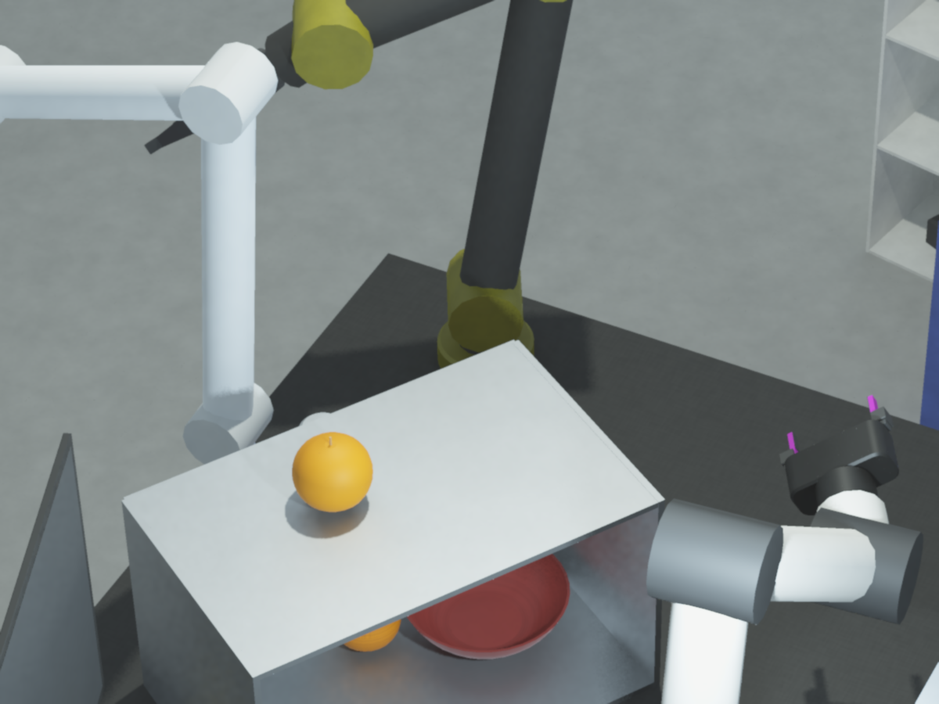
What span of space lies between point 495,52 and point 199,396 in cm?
97.5

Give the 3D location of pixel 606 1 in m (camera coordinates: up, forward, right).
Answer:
(0.608, 5.895, 0.237)

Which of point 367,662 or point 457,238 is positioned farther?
point 457,238

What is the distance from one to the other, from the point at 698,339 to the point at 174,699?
1.796 meters

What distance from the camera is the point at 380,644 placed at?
3688 millimetres

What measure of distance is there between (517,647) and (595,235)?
185.0 centimetres

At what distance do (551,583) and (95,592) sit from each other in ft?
4.149

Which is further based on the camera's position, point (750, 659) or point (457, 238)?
point (457, 238)

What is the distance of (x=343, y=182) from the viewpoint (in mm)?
5532

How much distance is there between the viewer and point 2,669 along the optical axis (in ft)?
10.046

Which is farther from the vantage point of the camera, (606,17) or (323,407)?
(606,17)

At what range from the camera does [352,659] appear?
3707 mm

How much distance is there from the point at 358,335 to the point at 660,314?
1.229 m

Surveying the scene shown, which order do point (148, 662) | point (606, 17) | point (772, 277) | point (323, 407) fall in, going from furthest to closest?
point (606, 17) > point (772, 277) > point (323, 407) > point (148, 662)

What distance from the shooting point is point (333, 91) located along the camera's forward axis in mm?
5716

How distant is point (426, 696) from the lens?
3664mm

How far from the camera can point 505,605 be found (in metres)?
3.760

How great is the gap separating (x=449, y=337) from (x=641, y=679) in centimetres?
57.6

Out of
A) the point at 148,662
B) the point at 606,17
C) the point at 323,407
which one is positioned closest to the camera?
the point at 148,662

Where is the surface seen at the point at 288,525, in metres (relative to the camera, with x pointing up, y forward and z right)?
(-0.178, 3.479, -0.186)

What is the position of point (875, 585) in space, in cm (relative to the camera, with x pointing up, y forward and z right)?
(-23.0, 334.2, 40.0)

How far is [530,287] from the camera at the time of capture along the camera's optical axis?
5326 millimetres

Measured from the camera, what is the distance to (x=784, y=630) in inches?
147.18
